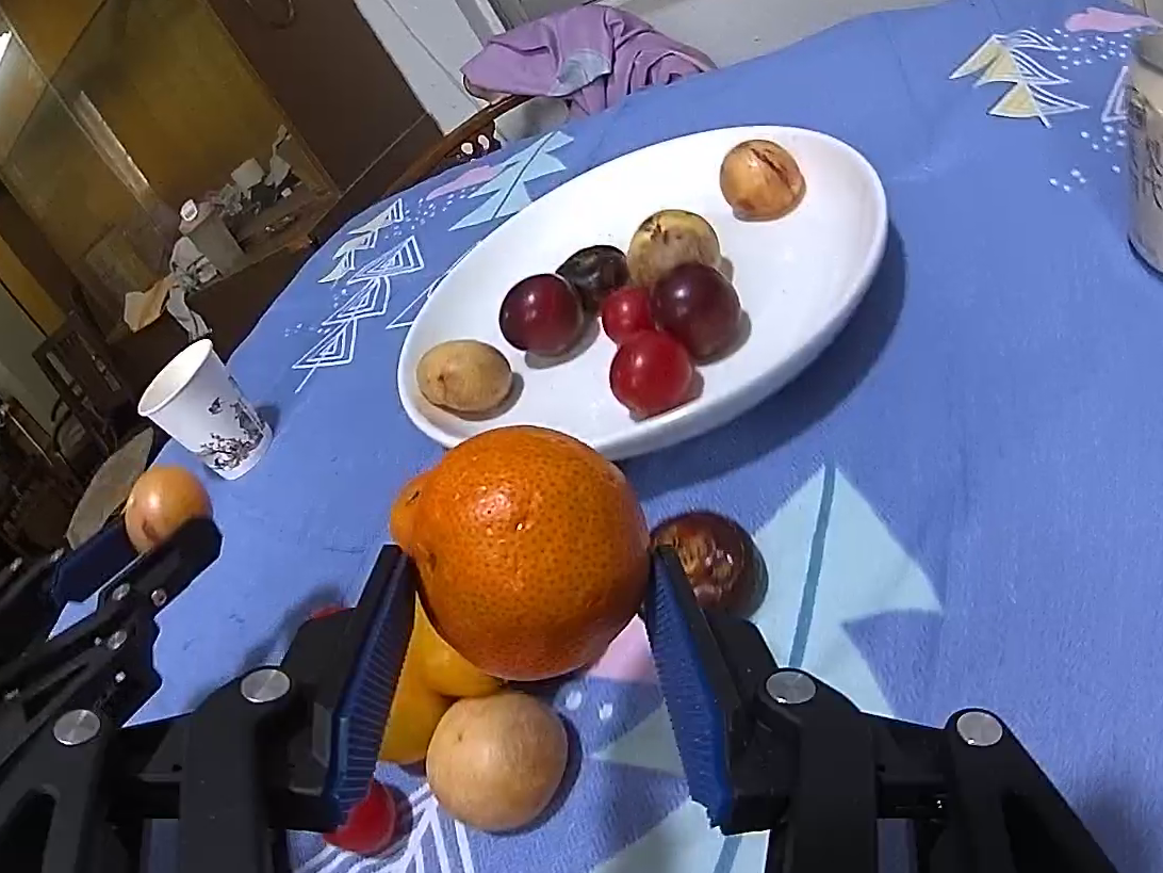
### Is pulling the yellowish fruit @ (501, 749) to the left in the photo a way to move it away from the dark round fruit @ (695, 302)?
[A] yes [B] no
A

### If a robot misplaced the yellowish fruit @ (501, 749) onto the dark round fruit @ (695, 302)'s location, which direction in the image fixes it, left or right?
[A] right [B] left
B

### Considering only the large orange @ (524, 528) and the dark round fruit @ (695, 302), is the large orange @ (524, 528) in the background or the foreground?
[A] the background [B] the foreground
B

